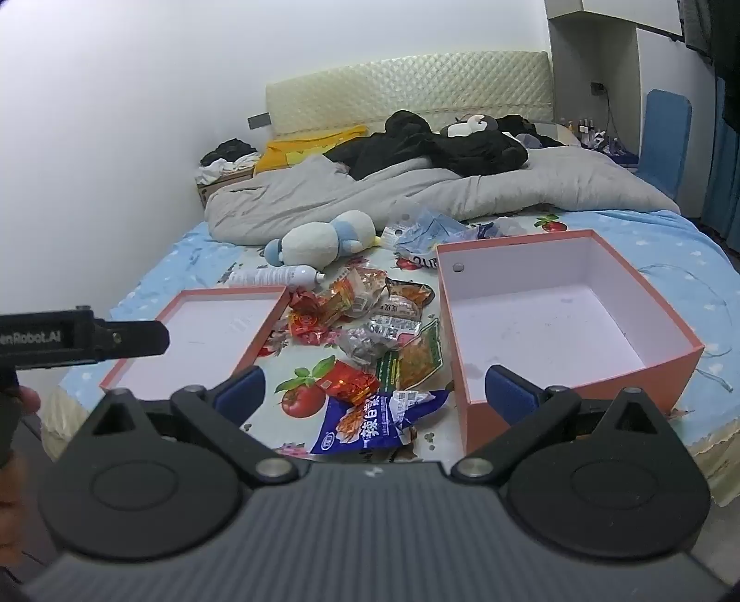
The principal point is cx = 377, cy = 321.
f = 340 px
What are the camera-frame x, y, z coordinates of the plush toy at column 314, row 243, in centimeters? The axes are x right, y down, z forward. [-13.1, -9.6, 72.6]
